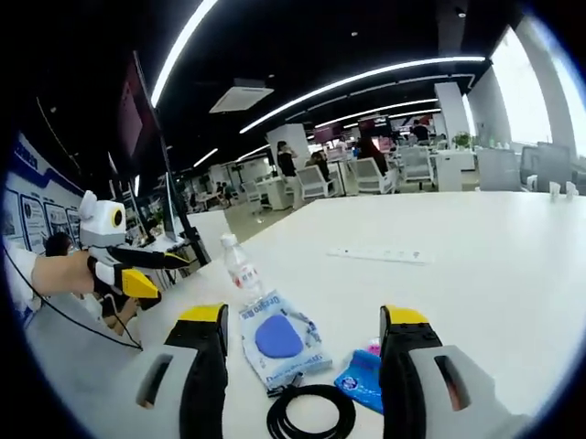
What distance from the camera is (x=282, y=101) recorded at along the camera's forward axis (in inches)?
155.02

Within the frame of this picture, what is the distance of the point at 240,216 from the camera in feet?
16.486

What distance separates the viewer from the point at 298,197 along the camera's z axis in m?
3.686

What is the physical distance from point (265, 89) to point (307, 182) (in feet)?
6.070

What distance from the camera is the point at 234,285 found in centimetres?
51.9

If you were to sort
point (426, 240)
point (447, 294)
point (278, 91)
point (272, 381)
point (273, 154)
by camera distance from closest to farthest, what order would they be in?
point (272, 381) < point (447, 294) < point (426, 240) < point (278, 91) < point (273, 154)

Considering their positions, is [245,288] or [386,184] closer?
[245,288]

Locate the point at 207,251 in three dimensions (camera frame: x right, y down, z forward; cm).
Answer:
(-107.1, 33.7, 201.0)

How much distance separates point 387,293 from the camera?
336 mm

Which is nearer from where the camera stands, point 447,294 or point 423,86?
point 447,294

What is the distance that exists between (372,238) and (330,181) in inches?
101.68

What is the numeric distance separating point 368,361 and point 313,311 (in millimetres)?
173

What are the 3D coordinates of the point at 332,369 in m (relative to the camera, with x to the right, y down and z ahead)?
(0.046, 0.214, 0.217)

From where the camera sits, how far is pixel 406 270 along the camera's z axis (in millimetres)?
378

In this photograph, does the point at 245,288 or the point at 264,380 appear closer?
the point at 264,380

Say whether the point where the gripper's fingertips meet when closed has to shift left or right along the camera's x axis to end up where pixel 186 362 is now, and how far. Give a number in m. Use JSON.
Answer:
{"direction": "left", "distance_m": 0.054}

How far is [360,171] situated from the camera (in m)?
2.611

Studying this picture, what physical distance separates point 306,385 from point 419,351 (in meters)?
0.238

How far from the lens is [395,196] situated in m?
0.908

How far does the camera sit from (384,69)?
2.595 m

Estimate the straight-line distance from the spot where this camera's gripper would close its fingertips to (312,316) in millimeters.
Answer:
246

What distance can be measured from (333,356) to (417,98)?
251.02 inches

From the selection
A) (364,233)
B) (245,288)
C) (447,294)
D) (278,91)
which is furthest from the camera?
(278,91)

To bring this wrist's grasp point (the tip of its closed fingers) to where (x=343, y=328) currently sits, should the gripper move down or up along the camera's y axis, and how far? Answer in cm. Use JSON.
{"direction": "down", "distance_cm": 12.8}

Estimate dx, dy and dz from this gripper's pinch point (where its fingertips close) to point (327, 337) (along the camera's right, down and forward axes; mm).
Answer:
(33, 139, 153)

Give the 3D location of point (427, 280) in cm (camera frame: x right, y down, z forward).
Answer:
(25.9, 11.9, 32.3)

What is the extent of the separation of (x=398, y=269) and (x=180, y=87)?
3.348 m
